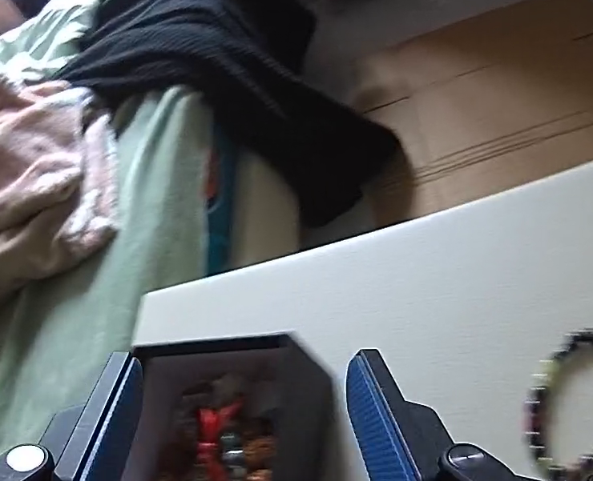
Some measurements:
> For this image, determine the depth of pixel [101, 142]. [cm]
Roughly 55.9 cm from the viewpoint.
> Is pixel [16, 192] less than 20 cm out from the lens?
nope
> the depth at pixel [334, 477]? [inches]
Pixel [334, 477] sits about 9.2 in away.
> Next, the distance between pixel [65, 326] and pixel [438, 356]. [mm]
Roughly 328 mm.
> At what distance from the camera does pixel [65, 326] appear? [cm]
Looks like 41.0 cm.
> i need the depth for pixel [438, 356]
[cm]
Maybe 24.7 cm.
